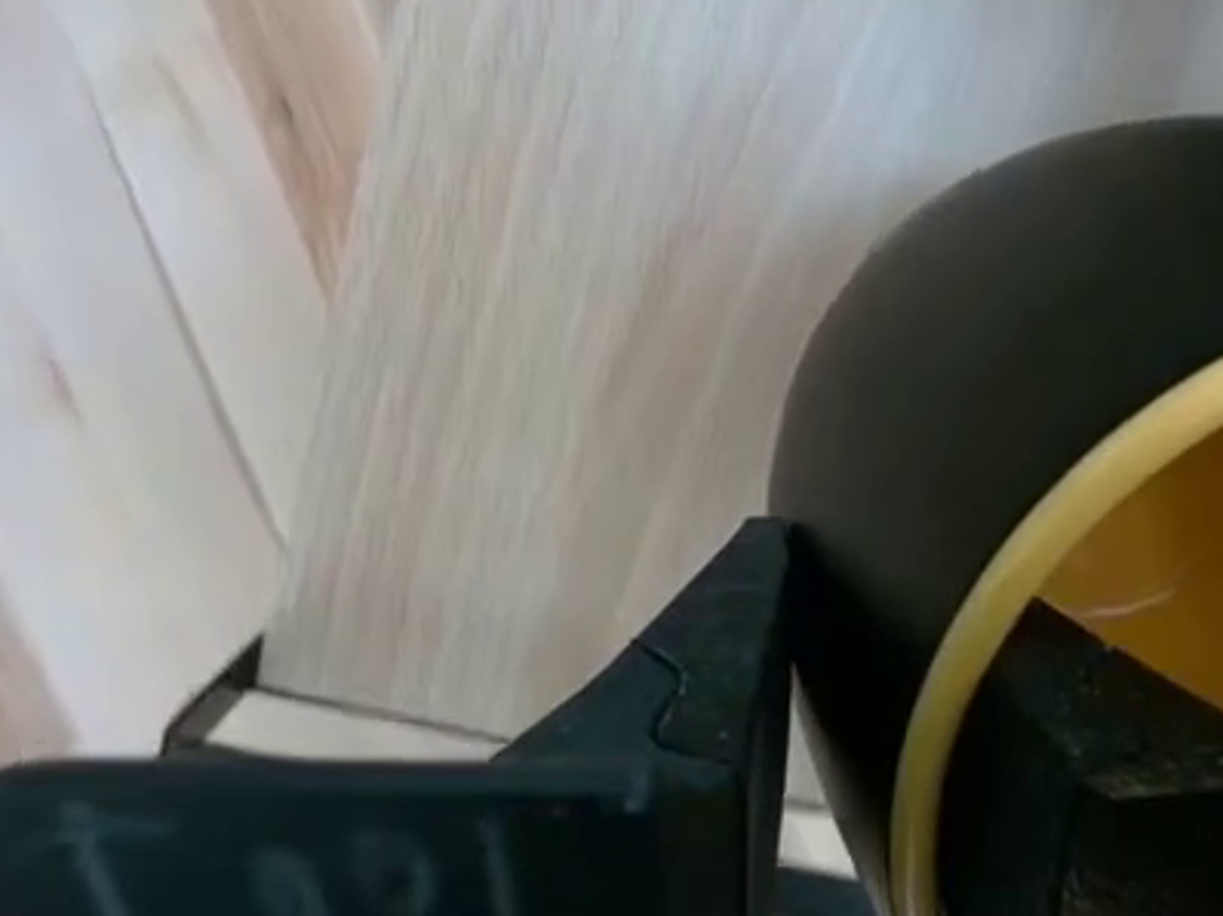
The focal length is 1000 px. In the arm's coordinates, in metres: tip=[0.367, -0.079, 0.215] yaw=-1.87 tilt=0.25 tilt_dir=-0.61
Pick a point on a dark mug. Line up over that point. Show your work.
Dark mug: at (1073, 361)
Spot straight below the gripper: (833, 567)
Error right in the picture ~ 0.011 m
Error up in the picture ~ 0.025 m
Picture right, in the arm's axes = (cos(yaw), sin(yaw)) = (cos(-1.87), sin(-1.87)) = (-0.295, -0.956)
Picture up, in the arm's axes = (-sin(yaw), cos(yaw)) = (0.956, -0.295)
Move = error right * picture right + error up * picture up = 0.011 * (-0.295, -0.956) + 0.025 * (0.956, -0.295) = (0.021, -0.018) m
Target = tip + move = (0.367, -0.079) + (0.021, -0.018) = (0.388, -0.097) m
Length of the move = sqrt(0.021**2 + (-0.018)**2) = 0.028 m
Lined up already (within 0.02 m)? 0.028 >= 0.02, so no
